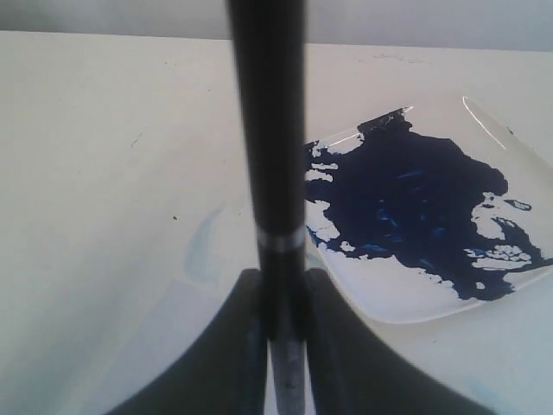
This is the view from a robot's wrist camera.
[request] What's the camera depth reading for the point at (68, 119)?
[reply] About 672 millimetres.
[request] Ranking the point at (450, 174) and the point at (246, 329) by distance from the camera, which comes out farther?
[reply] It's the point at (450, 174).
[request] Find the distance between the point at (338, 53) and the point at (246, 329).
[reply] I get 618 millimetres.
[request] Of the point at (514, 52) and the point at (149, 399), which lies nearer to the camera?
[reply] The point at (149, 399) is nearer the lens.
